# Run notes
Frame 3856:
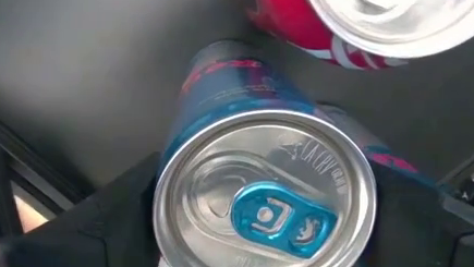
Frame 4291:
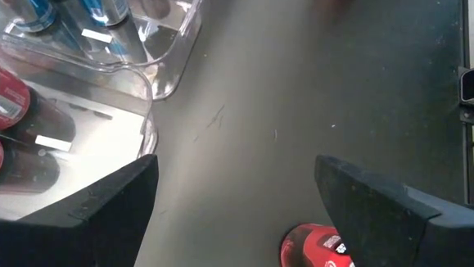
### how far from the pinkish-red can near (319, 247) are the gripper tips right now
13.0 centimetres

